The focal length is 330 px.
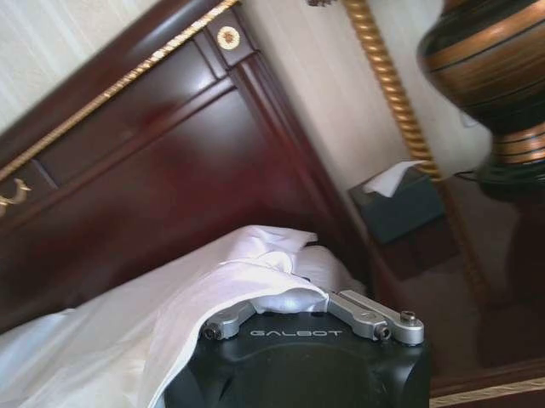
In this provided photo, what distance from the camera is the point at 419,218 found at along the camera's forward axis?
0.667 meters
